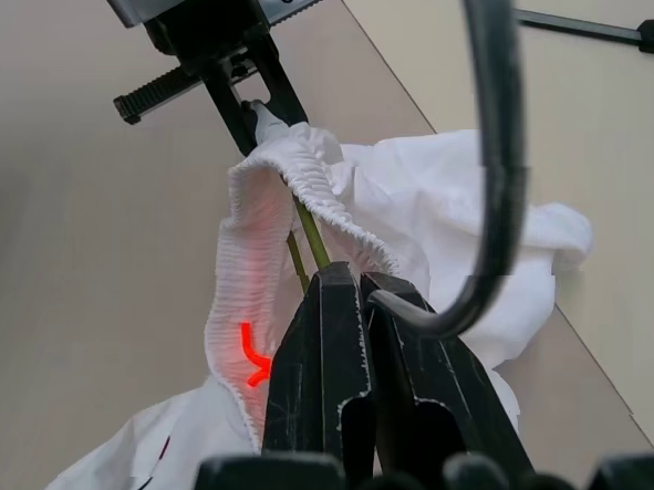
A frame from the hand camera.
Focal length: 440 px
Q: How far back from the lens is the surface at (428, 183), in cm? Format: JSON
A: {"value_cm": 31.0}
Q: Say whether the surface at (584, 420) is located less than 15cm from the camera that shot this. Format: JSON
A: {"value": false}
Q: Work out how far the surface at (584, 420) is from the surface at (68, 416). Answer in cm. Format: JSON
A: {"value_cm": 34.4}
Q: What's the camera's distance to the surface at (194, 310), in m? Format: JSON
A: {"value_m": 0.286}
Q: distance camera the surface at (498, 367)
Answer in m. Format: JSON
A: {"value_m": 0.313}
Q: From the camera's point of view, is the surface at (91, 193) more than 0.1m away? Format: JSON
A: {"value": true}
